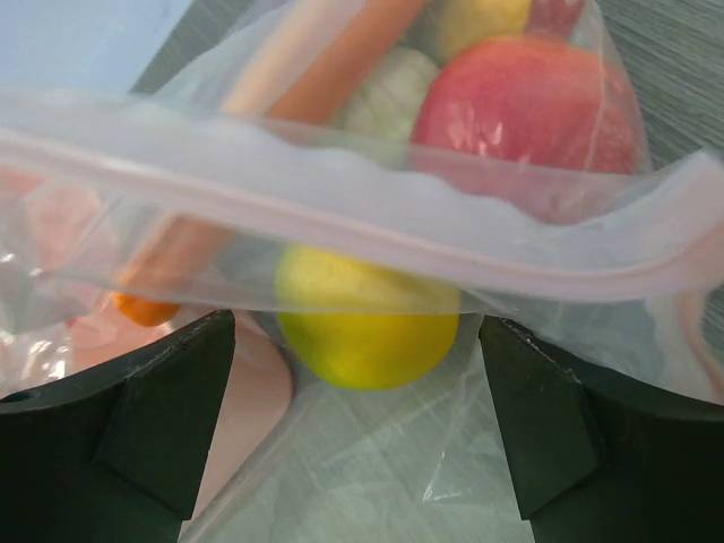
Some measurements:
[request] For this image, determine the depth of the red fruit at (526, 114). No need to be exact.
[reply] 13 cm
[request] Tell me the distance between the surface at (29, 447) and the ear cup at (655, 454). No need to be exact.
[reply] The camera can't see the ear cup from here.
[request] Can you see the yellow fruit?
[reply] Yes
